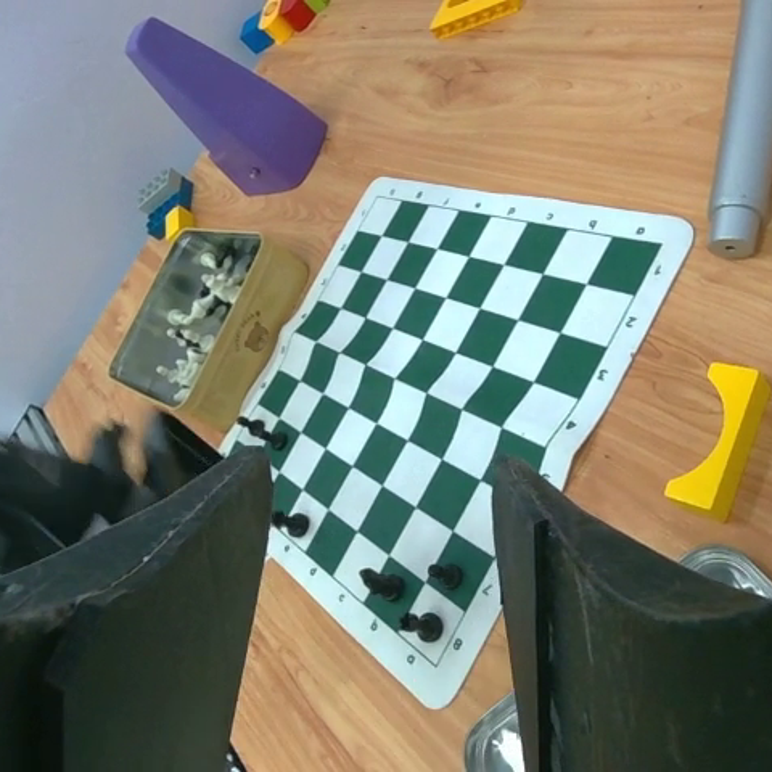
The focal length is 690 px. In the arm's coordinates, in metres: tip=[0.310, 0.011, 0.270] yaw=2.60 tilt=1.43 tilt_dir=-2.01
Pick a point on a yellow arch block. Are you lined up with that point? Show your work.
Yellow arch block: pixel (705, 489)
Where the gripper would land if lowered vertically: (702, 639)
Offset right in the image ≈ 0.022 m
Offset up in the image ≈ 0.063 m
Image right, in the arm's axes = (cos(yaw), sin(yaw)) = (cos(2.60), sin(2.60)) = (-0.857, 0.516)
Image up, in the arm's axes = (-sin(yaw), cos(yaw)) = (-0.516, -0.857)
Move = offset right × image right + offset up × image up = 0.022 × (-0.857, 0.516) + 0.063 × (-0.516, -0.857) = (-0.051, -0.043) m
Target = tip + move = (0.310, 0.011) + (-0.051, -0.043) = (0.259, -0.032) m
Length of the move = √((-0.051)² + (-0.043)²) = 0.067 m
Lined up (within 0.02 m)? 0.067 ≥ 0.02, so no
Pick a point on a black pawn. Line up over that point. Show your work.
Black pawn: pixel (425, 626)
Where the gripper would land if lowered vertically: (702, 639)
Offset right in the image ≈ -0.156 m
Offset up in the image ≈ 0.021 m
Image right, in the arm's axes = (cos(yaw), sin(yaw)) = (cos(2.60), sin(2.60)) = (-0.857, 0.516)
Image up, in the arm's axes = (-sin(yaw), cos(yaw)) = (-0.516, -0.857)
Move = offset right × image right + offset up × image up = -0.156 × (-0.857, 0.516) + 0.021 × (-0.516, -0.857) = (0.123, -0.098) m
Target = tip + move = (0.310, 0.011) + (0.123, -0.098) = (0.433, -0.087) m
Length of the move = √(0.123² + (-0.098)²) = 0.157 m
Already lined up (within 0.02 m)? 0.157 ≥ 0.02, so no
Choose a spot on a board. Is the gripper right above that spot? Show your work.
Board: pixel (462, 336)
Where the gripper would land if lowered vertically: (702, 639)
Offset right in the image ≈ -0.126 m
Offset up in the image ≈ 0.223 m
Image right, in the arm's axes = (cos(yaw), sin(yaw)) = (cos(2.60), sin(2.60)) = (-0.857, 0.516)
Image up, in the arm's axes = (-sin(yaw), cos(yaw)) = (-0.516, -0.857)
Move = offset right × image right + offset up × image up = -0.126 × (-0.857, 0.516) + 0.223 × (-0.516, -0.857) = (-0.007, -0.256) m
Target = tip + move = (0.310, 0.011) + (-0.007, -0.256) = (0.303, -0.245) m
Length of the move = √((-0.007)² + (-0.256)²) = 0.256 m
Lined up (within 0.02 m)? 0.256 ≥ 0.02, so no
